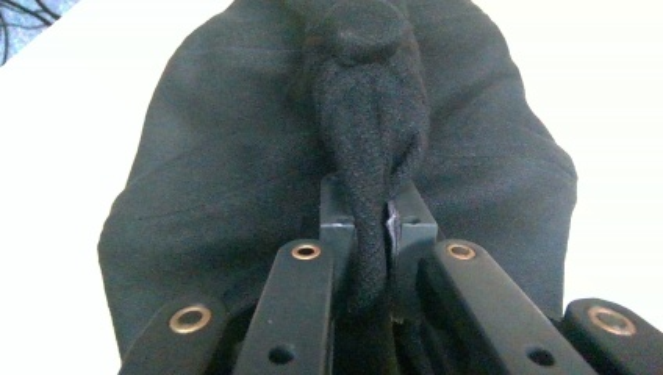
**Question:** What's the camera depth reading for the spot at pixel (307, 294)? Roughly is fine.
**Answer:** 0.06 m

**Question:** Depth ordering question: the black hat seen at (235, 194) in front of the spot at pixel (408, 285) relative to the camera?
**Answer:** No

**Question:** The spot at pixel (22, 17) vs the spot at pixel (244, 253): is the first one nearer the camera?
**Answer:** No

